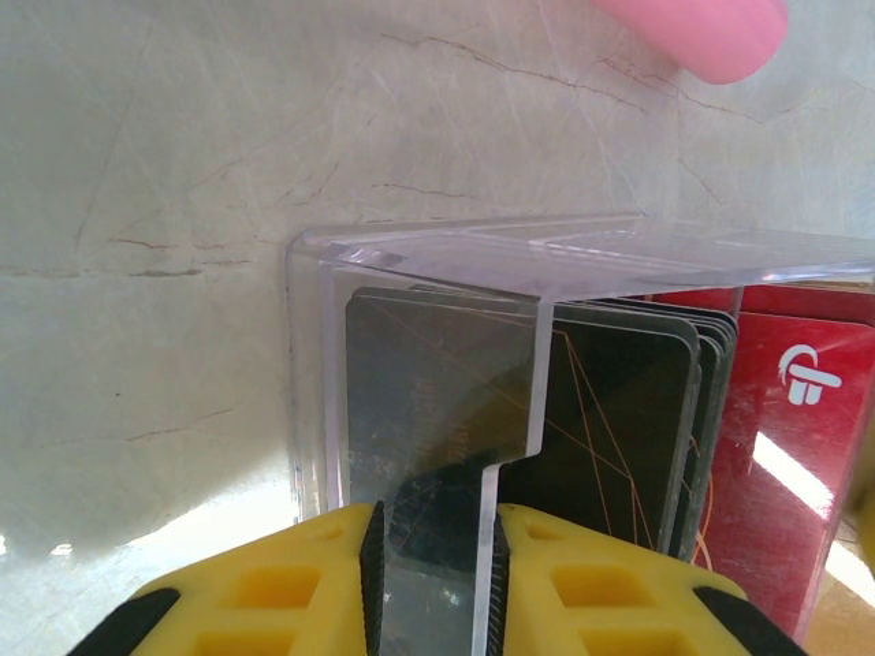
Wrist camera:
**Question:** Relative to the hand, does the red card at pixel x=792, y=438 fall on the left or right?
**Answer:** Looks like right.

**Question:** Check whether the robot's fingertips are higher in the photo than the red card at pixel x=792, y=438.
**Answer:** No.

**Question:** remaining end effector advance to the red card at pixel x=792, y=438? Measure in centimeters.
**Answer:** 0.7 cm or so.

